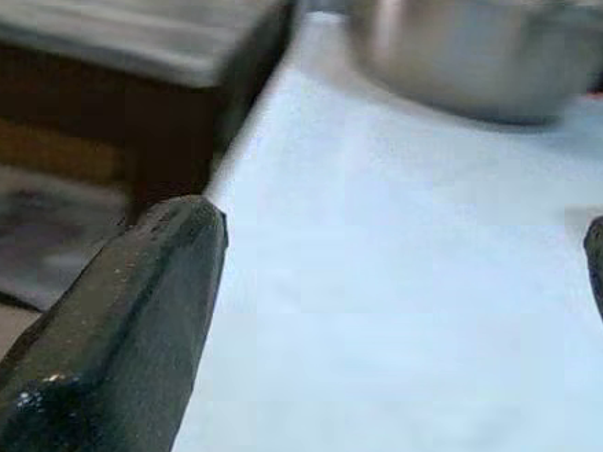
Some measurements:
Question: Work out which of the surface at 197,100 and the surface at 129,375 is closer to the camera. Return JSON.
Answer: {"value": "surface at 129,375"}

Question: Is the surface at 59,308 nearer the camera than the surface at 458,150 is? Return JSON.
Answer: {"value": true}

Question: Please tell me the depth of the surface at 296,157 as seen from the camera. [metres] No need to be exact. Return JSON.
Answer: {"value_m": 0.31}

